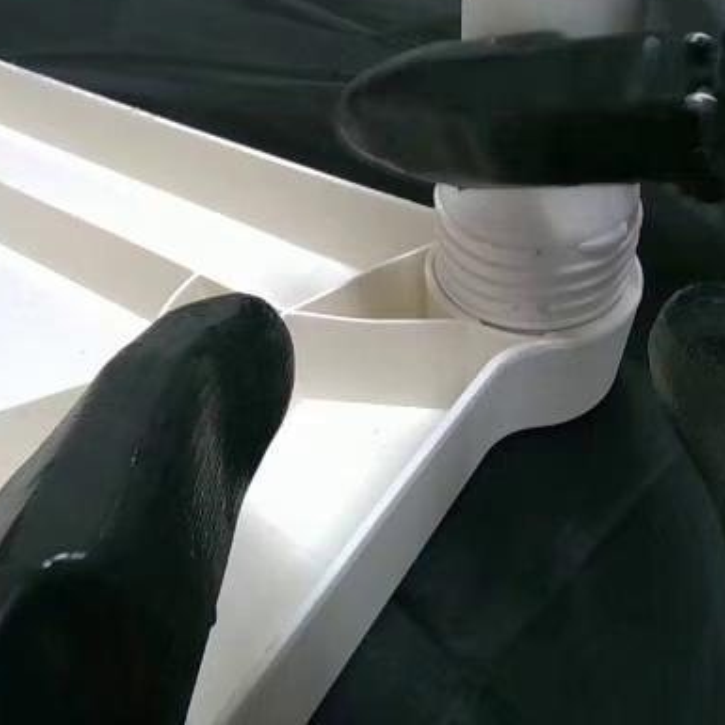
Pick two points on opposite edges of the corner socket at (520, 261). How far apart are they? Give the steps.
Actual span ≈ 5.1 cm
Opposite edges: (426, 261), (637, 261)
Apparent span = 637 − 426 = 211 px
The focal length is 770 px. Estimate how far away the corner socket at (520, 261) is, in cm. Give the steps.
Depth = focal length × actual span / apparent span = 770 × 5.1 / 211 = 18.6 cm
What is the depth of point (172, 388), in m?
0.071
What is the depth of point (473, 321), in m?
0.185
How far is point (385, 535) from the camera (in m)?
0.147
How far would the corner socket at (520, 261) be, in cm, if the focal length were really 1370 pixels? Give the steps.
Depth = focal length × actual span / apparent span = 1370 × 5.1 / 211 = 33.1 cm
